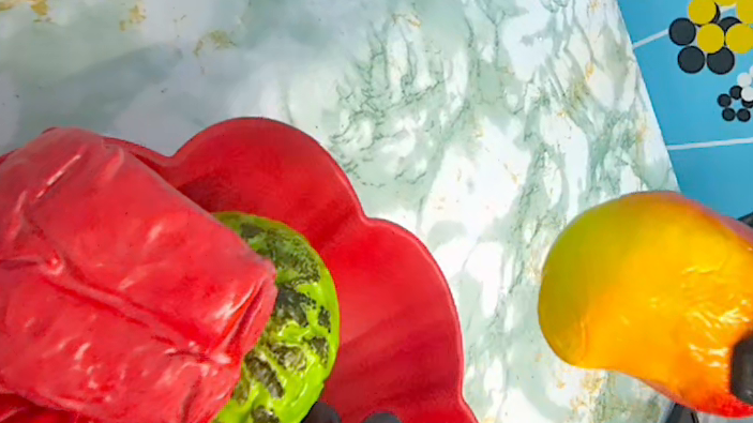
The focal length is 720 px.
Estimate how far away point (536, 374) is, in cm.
45.5
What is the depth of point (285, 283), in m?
0.224
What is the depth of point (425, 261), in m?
0.315
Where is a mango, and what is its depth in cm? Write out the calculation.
Pixel: (651, 298)
Edge pixels: (554, 245), (748, 338)
Span in the image = sqrt((748 - 554)**2 + (338 - 245)**2) = 215 px
Actual span ~ 5.1 cm
Distance = focal length * actual span / span in the image = 720 * 5.1 / 215 = 17.1 cm
